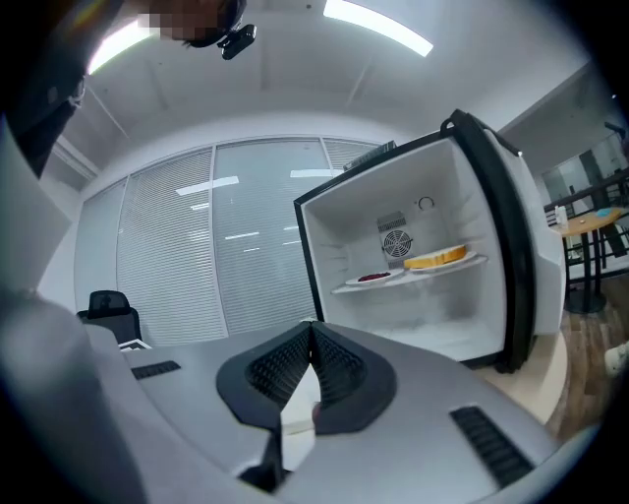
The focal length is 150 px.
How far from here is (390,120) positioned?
183.3 centimetres

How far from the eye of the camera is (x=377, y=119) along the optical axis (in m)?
1.759

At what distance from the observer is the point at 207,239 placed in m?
1.009

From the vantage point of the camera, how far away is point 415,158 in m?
0.240

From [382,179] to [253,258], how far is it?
1.005 metres

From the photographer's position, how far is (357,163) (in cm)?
36.9

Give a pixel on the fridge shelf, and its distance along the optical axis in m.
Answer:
(412, 276), 0.279 m

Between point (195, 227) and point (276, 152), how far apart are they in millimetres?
1029

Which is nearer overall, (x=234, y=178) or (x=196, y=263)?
(x=196, y=263)

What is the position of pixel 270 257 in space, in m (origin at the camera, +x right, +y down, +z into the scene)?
(-0.326, 0.054, 1.099)

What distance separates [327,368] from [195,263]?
4.145 ft

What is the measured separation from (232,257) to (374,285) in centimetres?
104.2

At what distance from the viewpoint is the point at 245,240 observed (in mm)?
1081

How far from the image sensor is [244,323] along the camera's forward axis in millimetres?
963

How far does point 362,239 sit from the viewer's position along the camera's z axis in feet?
1.636

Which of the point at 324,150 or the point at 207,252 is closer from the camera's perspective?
the point at 207,252

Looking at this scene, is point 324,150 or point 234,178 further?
point 324,150

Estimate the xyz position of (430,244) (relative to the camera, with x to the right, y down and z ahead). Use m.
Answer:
(0.350, -0.017, 0.375)
